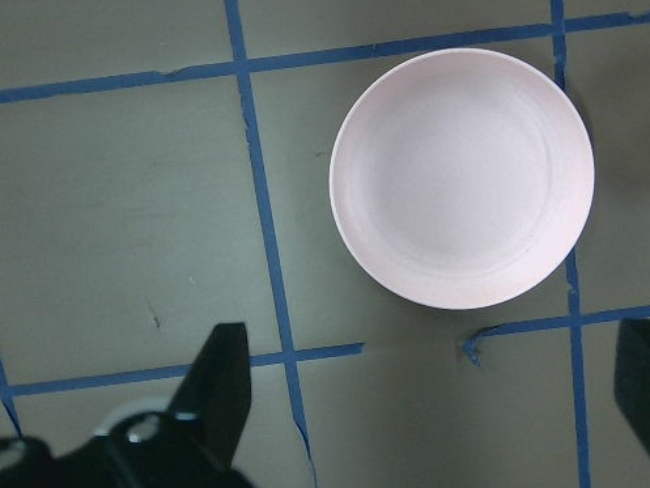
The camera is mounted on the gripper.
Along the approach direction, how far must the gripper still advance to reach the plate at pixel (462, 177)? Roughly 32.4 cm.
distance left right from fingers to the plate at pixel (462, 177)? Looks like 4.0 cm right.
